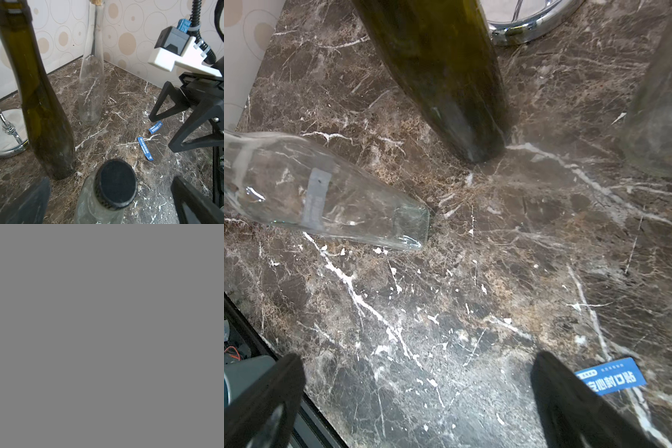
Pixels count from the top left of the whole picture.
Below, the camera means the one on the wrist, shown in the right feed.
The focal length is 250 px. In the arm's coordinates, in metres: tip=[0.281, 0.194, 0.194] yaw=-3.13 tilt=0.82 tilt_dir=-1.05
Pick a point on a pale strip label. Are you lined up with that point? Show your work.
Pale strip label: pixel (313, 197)
Going straight down, the gripper lands at: (502, 316)
Offset right in the image: about -0.086 m
Offset up in the image: about 0.080 m
Image right, in the arm's axes = (cos(yaw), sin(yaw)) = (cos(-3.13), sin(-3.13)) = (-1.000, -0.012)
Image up, in the arm's axes = (-sin(yaw), cos(yaw)) = (0.012, -1.000)
Move = offset right * image right + offset up * image up = -0.086 * (-1.000, -0.012) + 0.080 * (0.012, -1.000) = (0.087, -0.079) m
New position = tip + move = (0.281, 0.194) + (0.087, -0.079) = (0.368, 0.115) m
Distance to move = sqrt(0.087^2 + (-0.079)^2) = 0.118 m
Lined up (within 0.02 m)? 0.118 >= 0.02, so no
